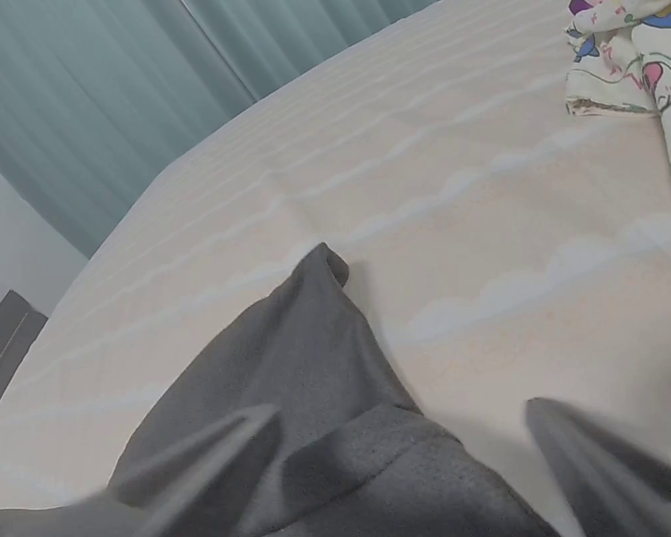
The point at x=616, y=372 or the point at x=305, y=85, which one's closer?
point at x=616, y=372
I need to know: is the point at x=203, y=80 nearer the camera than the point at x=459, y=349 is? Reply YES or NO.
NO
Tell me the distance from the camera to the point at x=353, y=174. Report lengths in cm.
24.7
